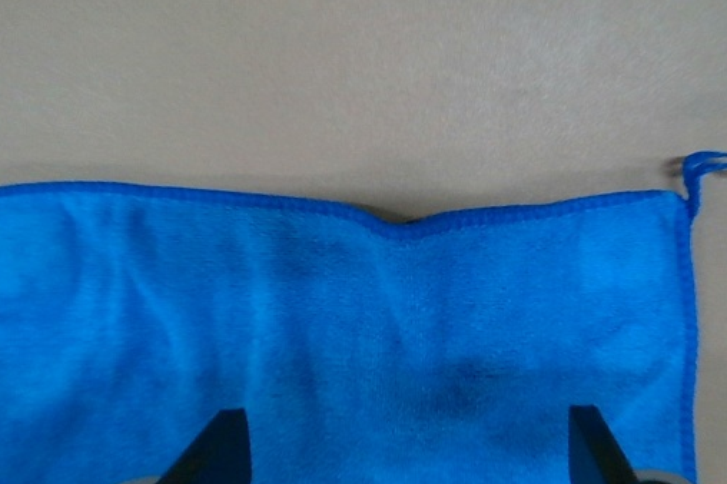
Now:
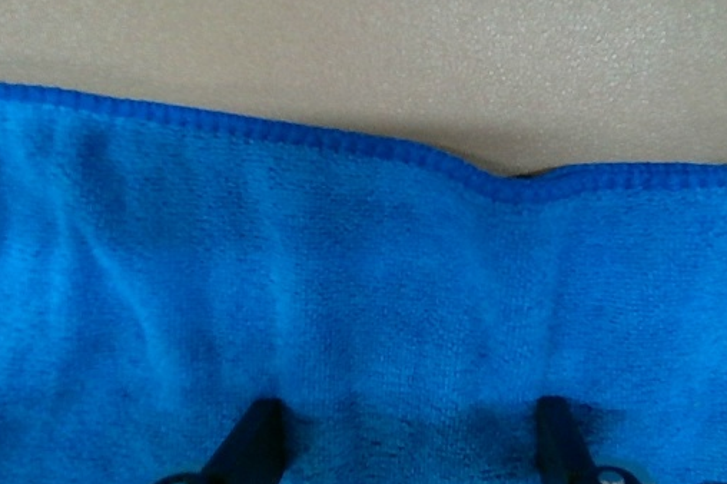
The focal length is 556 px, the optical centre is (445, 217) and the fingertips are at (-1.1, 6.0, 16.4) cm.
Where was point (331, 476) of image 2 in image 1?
[298, 430]
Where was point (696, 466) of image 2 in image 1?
[550, 411]
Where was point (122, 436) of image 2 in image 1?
[155, 413]
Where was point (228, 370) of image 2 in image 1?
[225, 362]
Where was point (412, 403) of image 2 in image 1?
[351, 378]
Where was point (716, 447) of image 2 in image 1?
[563, 397]
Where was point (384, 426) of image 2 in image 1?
[334, 396]
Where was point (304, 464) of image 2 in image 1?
[278, 426]
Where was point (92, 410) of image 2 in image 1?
[135, 396]
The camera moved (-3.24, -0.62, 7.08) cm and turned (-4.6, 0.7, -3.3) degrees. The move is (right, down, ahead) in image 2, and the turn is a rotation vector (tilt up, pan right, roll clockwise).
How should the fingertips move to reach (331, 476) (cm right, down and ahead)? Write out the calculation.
In image 1: (298, 430)
Lens distortion: small
Corrected for the turn = (298, 430) rotated by (4.6, -0.7, 3.3) degrees = (284, 372)
Disparity in y = 372 - 476 = -104 px
Pixels from centre = 372 - 217 = 155 px
Depth = (focal length * move down - pixels from centre * move ahead) / disparity = (556 * (-0.62) - 155 * 7.08) / (-104) = (-344.72 - 1097.4) / (-104) = -1442.12 / (-104) = 13.9 cm
Right of the camera = (x - centre x) * depth / focal length = (331 - 445) * 13.9 / 556 = -2.9 cm
Down from the camera = (y - centre y) * depth / focal length = (476 - 217) * 13.9 / 556 = 6.5 cm
From the fingertips = (right, down, depth) - fingertips = (-2.9, 6.5, 13.9) - (-1.1, 6.0, 16.4) = (-1.8, 0.5, -2.5) cm
Between the fingers? maybe
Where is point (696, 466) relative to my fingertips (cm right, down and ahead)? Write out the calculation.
In image 1: (550, 411)
Lens distortion: small
Corrected for the turn = (550, 411) rotated by (4.6, -0.7, 3.3) degrees = (531, 367)
Disparity in x = 531 - 696 = -165 px
Pixels from centre = 531 - 445 = 86 px
Depth = (focal length * move right - pixels from centre * move ahead) / disparity = (556 * (-3.24) - 86 * 7.08) / (-165) = (-1801.44 - 608.88) / (-165) = -2410.32 / (-165) = 14.6 cm
Right of the camera = (x - centre x) * depth / focal length = (696 - 445) * 14.6 / 556 = 6.6 cm
Down from the camera = (y - centre y) * depth / focal length = (466 - 217) * 14.6 / 556 = 6.5 cm
From the fingertips = (right, down, depth) - fingertips = (6.6, 6.5, 14.6) - (-1.1, 6.0, 16.4) = (7.7, 0.5, -1.8) cm
Between the fingers? no
